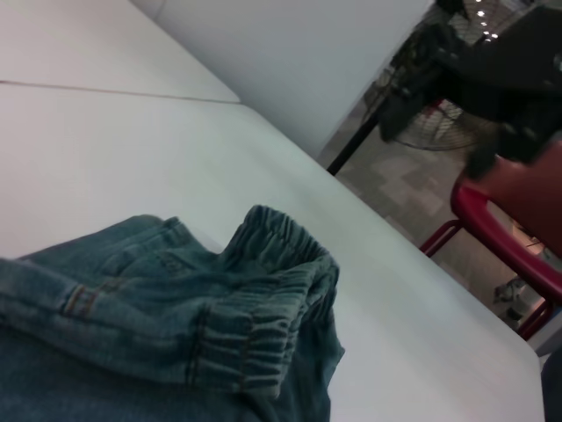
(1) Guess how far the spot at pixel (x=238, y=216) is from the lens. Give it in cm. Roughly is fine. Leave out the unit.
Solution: 54
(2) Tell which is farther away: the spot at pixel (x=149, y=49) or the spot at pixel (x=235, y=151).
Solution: spot at pixel (x=149, y=49)
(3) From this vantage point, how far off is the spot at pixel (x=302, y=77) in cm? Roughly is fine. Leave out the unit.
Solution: 94
